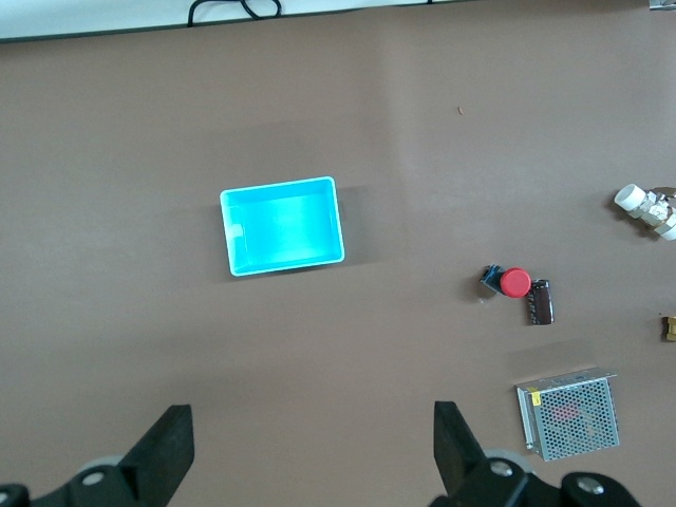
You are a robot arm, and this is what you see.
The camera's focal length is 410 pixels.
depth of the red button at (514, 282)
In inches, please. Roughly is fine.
Maybe 20 in.

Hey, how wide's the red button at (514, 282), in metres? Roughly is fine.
About 0.04 m, judging by the image.

